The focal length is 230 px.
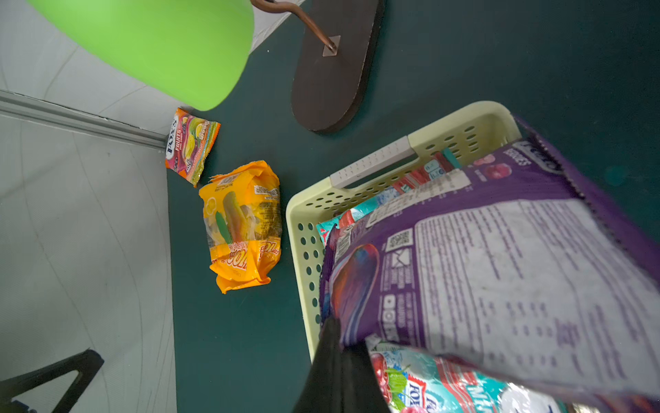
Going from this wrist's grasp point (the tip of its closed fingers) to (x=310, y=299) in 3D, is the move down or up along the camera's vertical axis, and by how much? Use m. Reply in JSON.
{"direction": "down", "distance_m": 0.041}

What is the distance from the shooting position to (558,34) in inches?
8.21

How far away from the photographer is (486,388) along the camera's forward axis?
15.4 centimetres

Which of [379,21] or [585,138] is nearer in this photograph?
[585,138]

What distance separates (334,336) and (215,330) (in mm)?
460

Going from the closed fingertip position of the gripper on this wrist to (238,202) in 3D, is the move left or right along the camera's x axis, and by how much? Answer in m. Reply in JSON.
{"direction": "left", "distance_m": 0.146}

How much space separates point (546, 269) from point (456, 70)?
0.795ft

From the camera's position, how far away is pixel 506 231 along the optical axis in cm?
8.8

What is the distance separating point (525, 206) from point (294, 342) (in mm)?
333

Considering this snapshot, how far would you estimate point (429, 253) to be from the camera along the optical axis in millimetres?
94

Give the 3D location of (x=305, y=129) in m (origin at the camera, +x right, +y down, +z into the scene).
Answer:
(-0.049, -0.105, 0.362)

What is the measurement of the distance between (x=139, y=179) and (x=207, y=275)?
0.313 meters

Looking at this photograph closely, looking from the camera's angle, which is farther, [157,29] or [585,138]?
[585,138]

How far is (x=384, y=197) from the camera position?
0.217 meters

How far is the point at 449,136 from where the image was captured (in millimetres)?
180

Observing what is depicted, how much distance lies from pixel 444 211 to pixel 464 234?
15 millimetres

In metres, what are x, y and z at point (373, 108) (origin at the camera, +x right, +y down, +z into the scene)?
(0.047, -0.113, 0.302)

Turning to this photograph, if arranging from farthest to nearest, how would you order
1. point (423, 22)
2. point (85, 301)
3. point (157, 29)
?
point (85, 301) → point (423, 22) → point (157, 29)

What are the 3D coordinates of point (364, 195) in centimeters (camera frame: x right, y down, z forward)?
(2.8, -0.6, 24.3)

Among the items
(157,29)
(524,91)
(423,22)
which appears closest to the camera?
(157,29)

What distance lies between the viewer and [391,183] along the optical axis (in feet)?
0.733

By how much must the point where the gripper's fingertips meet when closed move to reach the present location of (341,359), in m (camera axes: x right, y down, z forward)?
(0.001, -0.006, -0.025)

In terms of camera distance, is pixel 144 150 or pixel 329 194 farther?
pixel 144 150

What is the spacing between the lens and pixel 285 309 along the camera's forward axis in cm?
34.7

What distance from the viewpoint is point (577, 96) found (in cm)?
19.8

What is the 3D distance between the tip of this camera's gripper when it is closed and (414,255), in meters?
0.043

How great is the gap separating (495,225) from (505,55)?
0.225 meters
